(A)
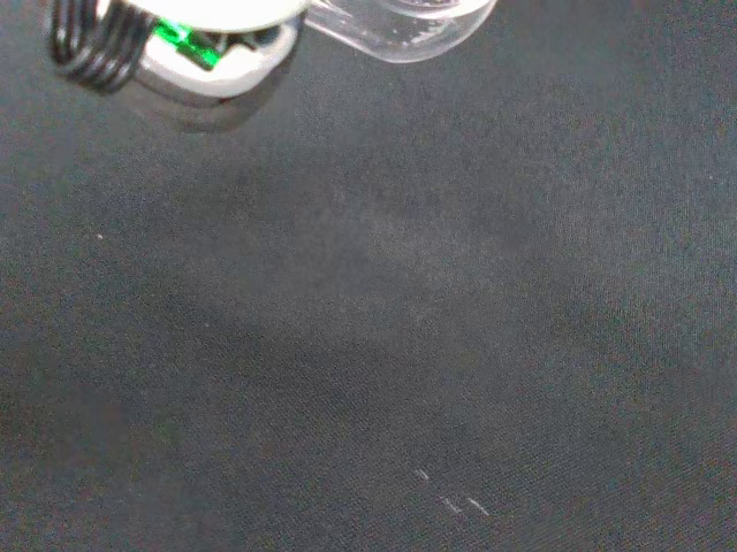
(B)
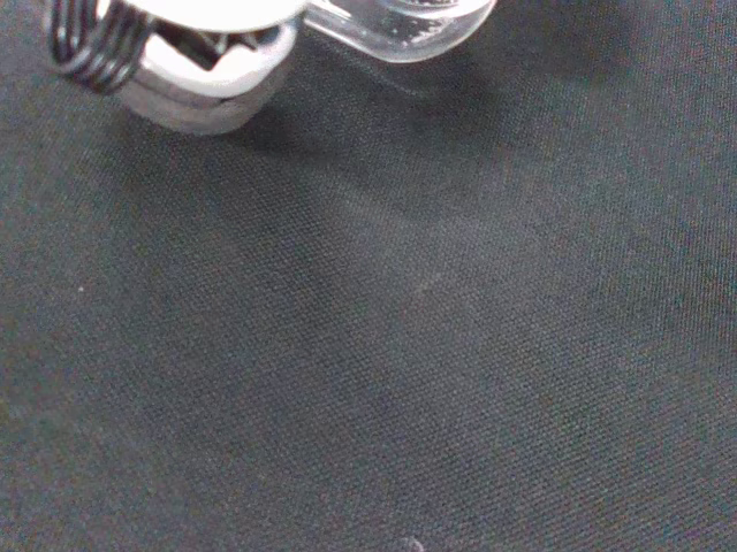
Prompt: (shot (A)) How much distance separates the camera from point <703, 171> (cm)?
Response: 22.4 centimeters

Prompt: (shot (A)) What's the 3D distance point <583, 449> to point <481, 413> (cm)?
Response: 2.7 centimeters

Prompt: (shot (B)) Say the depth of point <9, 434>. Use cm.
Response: 10.5 centimeters

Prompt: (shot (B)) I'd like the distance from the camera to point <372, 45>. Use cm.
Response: 13.5 centimeters

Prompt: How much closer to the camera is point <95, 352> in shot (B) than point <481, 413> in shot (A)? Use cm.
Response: 6.7 centimeters

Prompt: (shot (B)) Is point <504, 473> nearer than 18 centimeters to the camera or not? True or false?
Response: True

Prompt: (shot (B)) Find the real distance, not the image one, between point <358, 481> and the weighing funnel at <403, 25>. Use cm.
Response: 8.3 centimeters

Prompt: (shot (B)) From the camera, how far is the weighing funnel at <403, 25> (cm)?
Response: 13.2 centimeters

